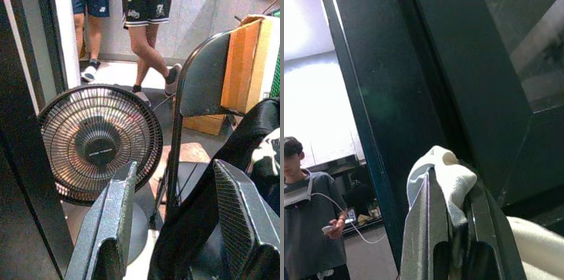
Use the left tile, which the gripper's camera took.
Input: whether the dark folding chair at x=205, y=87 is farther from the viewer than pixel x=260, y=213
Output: yes
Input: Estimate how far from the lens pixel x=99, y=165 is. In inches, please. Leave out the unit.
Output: 24.7
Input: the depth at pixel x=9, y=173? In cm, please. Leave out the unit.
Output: 33.8
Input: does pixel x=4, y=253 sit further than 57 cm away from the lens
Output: no
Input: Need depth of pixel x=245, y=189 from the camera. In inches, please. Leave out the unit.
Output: 3.2
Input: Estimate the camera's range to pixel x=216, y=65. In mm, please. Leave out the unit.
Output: 484
